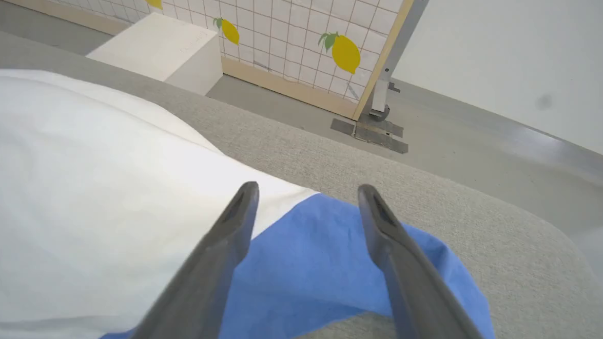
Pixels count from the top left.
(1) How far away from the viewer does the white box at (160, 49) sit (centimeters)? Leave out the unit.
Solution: 64.2
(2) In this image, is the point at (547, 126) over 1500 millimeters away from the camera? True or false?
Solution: False
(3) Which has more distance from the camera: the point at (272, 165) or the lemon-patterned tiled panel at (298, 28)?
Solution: lemon-patterned tiled panel at (298, 28)
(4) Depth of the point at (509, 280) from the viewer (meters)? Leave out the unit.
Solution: 0.219
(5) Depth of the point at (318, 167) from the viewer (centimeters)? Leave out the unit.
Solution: 25.2
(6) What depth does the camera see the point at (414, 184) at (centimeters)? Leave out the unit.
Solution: 26.5
